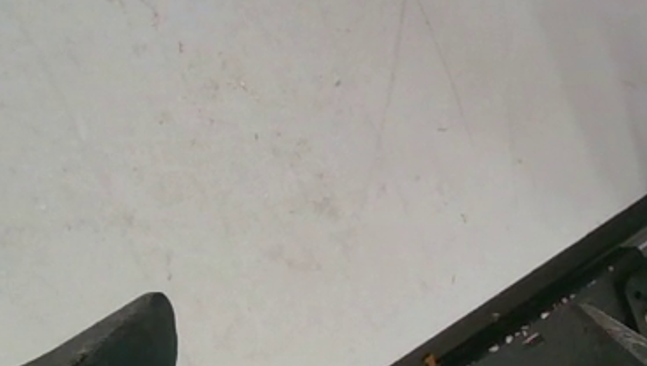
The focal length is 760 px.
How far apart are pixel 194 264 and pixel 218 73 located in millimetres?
106

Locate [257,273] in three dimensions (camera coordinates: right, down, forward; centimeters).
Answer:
(-3.7, 5.2, 42.8)

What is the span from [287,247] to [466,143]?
0.140 m

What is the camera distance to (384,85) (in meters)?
0.467

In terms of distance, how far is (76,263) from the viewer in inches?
15.37

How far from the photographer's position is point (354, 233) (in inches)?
17.86

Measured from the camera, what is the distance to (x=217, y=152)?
423mm

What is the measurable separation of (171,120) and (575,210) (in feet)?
0.937

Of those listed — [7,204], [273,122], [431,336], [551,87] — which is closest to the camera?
[7,204]

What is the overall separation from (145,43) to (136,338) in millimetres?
306

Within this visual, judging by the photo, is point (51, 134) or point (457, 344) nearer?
point (51, 134)

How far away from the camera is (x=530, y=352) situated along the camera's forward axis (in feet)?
1.631

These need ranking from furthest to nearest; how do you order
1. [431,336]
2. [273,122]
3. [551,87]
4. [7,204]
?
[551,87] > [431,336] > [273,122] > [7,204]

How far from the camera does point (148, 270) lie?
40.4 centimetres

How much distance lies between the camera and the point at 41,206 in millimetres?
386

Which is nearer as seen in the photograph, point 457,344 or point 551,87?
point 457,344

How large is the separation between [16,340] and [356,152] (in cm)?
21.1

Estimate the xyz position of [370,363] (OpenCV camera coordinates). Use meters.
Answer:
(0.029, 0.110, 0.454)

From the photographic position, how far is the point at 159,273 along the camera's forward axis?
406 mm

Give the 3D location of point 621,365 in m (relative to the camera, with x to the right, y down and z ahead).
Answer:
(0.044, 0.027, 0.108)

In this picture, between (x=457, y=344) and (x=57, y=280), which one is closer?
(x=57, y=280)

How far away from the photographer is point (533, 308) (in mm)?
504

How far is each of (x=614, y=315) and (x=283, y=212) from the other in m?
0.260
